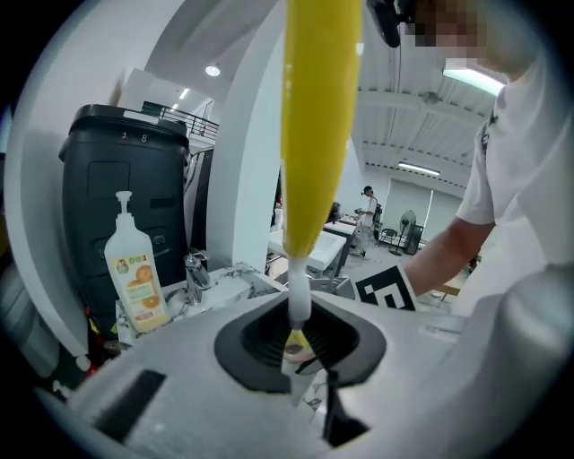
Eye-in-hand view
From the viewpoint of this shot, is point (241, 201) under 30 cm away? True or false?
False
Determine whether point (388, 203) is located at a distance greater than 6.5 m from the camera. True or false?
False
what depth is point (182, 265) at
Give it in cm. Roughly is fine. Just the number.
59
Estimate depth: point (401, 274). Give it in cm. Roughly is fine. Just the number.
11
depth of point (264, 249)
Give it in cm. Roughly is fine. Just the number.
65
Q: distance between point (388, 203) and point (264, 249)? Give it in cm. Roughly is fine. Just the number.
492
